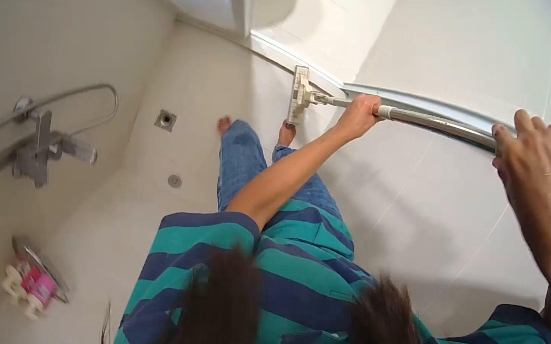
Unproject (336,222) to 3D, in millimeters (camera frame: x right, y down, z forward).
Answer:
(124, 101, 460)

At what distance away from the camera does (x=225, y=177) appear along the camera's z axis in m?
0.576

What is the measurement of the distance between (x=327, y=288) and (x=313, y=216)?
217 millimetres

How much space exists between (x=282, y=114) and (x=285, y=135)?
0.348ft

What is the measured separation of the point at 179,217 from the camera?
28.1 centimetres

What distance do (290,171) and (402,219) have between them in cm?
39.0

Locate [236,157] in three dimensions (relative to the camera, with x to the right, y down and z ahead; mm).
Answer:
(-100, -39, 597)

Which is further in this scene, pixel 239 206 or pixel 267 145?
pixel 267 145

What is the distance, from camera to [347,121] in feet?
1.331

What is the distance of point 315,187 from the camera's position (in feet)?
1.971

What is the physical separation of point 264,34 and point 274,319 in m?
1.098

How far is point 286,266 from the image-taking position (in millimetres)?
220

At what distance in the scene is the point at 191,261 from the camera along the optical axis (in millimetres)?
202

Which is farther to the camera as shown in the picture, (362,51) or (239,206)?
(362,51)

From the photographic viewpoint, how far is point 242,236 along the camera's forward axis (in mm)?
251

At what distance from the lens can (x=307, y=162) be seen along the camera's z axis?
35.9 centimetres

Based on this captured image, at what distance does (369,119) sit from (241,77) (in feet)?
2.671

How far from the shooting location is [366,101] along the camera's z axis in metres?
0.404

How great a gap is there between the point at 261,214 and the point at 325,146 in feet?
0.517

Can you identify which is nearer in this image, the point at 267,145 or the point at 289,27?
the point at 289,27

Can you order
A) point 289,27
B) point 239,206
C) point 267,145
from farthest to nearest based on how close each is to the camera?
point 267,145
point 289,27
point 239,206

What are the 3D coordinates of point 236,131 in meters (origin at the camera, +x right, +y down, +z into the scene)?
(-0.114, -0.119, 0.680)

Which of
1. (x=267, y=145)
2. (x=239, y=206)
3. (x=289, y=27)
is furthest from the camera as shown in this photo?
(x=267, y=145)
